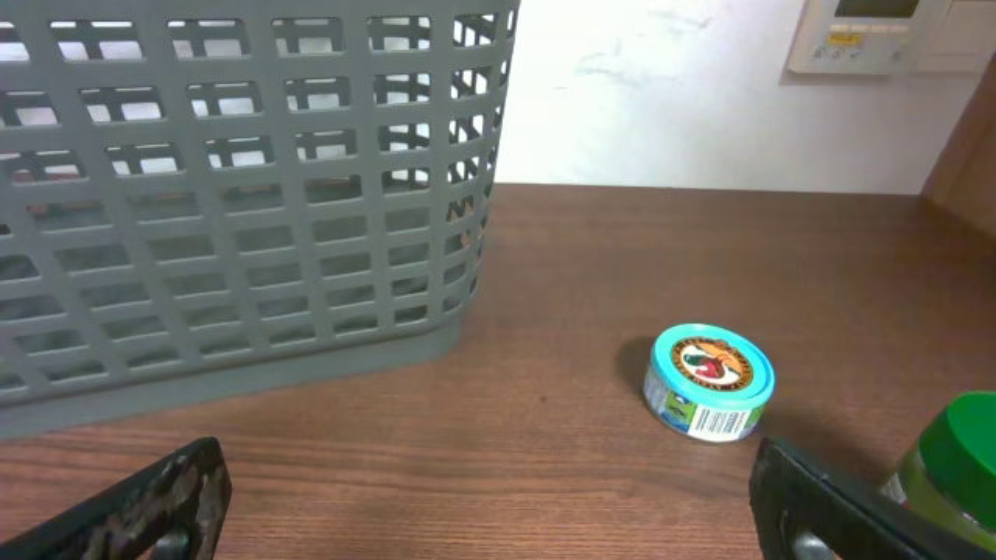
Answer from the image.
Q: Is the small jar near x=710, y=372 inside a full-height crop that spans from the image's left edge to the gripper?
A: no
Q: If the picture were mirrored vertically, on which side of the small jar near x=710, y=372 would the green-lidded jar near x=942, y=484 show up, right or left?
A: right
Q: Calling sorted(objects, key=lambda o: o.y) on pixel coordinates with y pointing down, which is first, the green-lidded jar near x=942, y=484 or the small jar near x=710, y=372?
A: the small jar
